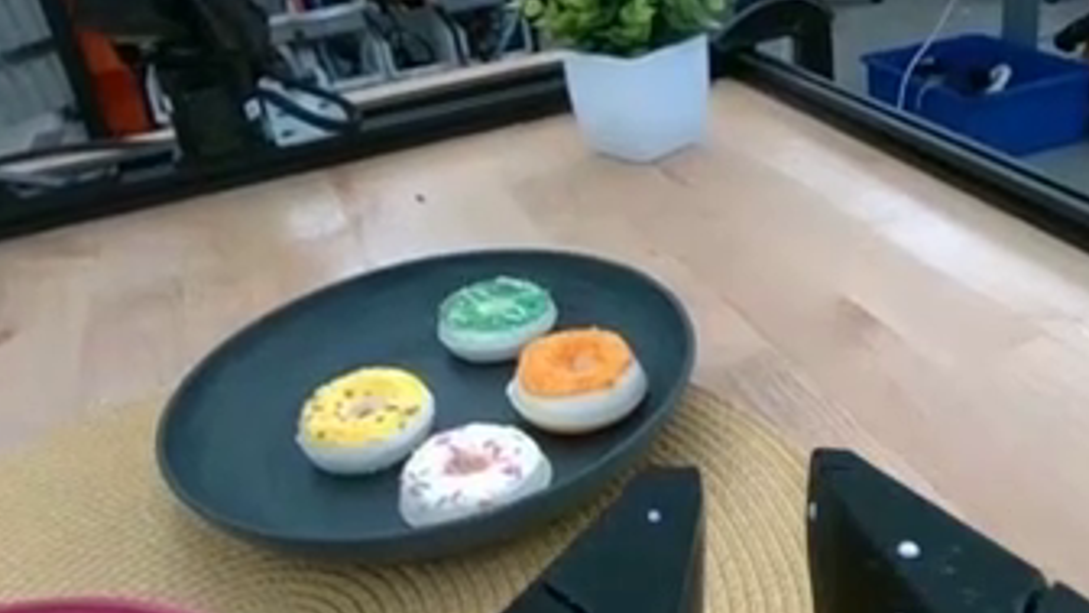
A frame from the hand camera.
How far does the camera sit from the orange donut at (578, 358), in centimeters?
38.4
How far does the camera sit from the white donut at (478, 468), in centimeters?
33.8
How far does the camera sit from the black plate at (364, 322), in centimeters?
44.8
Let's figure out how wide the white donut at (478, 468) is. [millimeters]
45
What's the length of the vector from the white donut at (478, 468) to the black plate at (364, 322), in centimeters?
13.7
